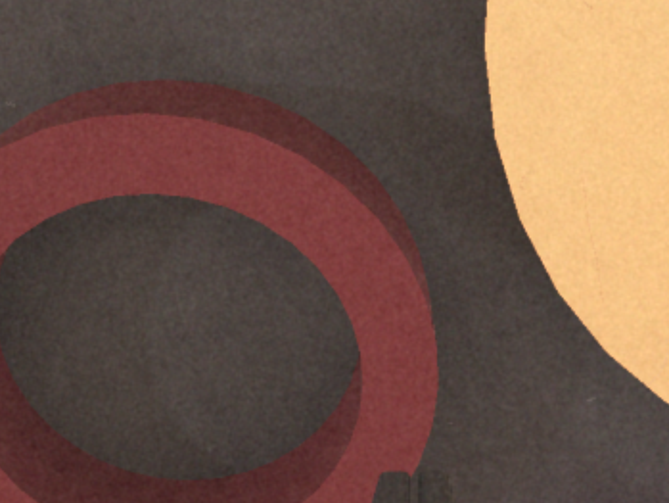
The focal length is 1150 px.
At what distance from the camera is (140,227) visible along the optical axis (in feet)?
0.766

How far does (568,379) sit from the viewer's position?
246mm

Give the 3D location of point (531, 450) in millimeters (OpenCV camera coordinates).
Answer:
(44, 44, 252)

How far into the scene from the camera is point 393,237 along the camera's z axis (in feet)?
0.689

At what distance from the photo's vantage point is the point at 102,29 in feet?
0.717

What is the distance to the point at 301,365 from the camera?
24.5cm

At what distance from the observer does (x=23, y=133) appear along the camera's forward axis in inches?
8.11

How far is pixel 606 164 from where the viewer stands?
0.212 m

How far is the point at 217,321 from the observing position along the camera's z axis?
24.1cm

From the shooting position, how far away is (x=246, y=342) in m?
0.243
